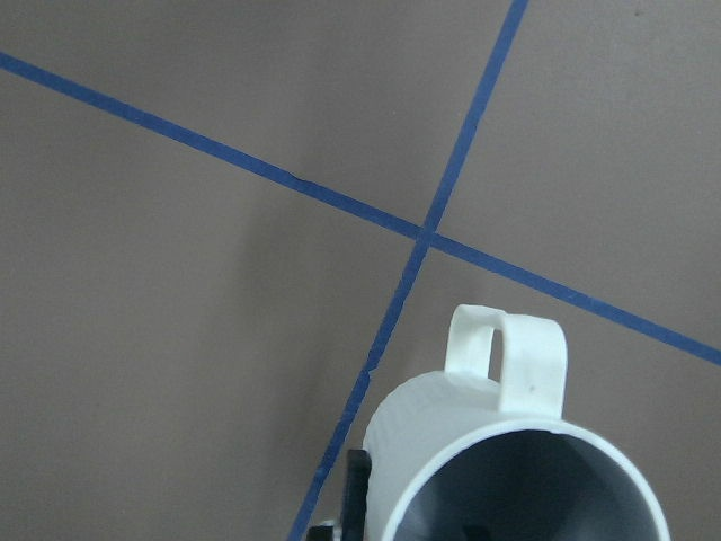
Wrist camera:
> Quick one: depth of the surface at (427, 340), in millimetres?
365 millimetres.
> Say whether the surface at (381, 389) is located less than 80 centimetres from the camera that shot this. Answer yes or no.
Yes.
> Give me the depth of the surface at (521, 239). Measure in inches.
14.0 inches.
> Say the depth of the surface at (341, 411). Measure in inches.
14.6 inches.
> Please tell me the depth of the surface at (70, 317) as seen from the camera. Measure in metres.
0.367 metres.
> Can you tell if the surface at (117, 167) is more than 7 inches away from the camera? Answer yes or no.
Yes.
